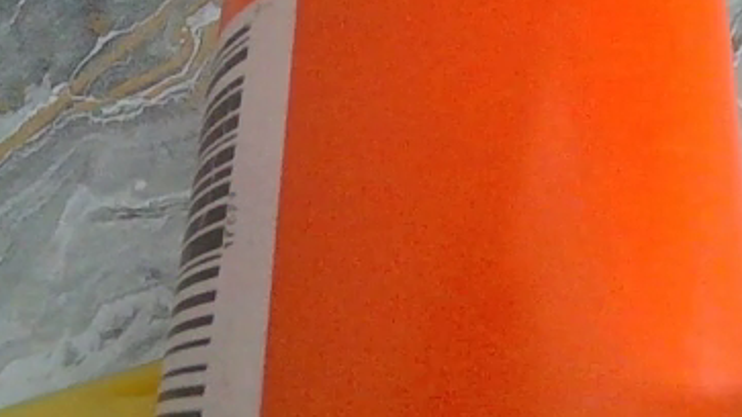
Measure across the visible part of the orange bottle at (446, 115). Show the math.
True span ~ 4.7 cm
Edge pixels: (203, 115), (736, 115)
Span in the image = 736 - 203 = 533 px
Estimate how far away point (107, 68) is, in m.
0.136
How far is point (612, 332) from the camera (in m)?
0.055
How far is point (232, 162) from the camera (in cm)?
6.4
